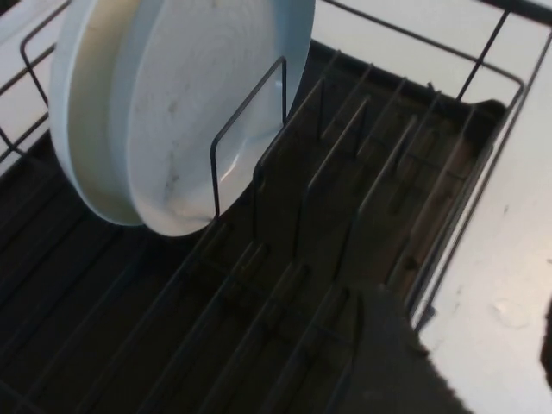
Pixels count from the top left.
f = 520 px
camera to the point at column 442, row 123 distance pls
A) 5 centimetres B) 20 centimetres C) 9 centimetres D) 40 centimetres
D) 40 centimetres
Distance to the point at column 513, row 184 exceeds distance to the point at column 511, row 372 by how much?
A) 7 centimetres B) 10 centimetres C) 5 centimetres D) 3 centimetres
A) 7 centimetres
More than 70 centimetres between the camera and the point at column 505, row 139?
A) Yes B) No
B) No
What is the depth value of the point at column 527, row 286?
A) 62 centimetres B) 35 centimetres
B) 35 centimetres
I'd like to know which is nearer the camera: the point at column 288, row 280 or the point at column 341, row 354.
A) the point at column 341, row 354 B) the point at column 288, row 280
A) the point at column 341, row 354
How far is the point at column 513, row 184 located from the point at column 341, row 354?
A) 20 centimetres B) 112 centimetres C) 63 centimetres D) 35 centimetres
D) 35 centimetres
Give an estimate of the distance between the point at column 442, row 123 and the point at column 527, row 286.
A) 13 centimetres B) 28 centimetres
A) 13 centimetres
